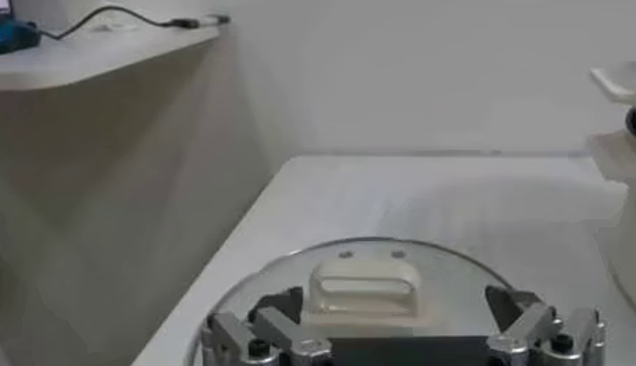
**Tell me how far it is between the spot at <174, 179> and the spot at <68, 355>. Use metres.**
It comes to 0.620 m.

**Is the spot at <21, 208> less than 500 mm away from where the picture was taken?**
No.

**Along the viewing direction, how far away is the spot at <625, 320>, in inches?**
14.1 in from the camera.

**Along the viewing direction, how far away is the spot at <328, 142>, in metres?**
Somewhere near 0.767 m.

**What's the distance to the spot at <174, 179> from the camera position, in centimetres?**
The depth is 87.3 cm.

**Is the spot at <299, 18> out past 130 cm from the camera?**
No.

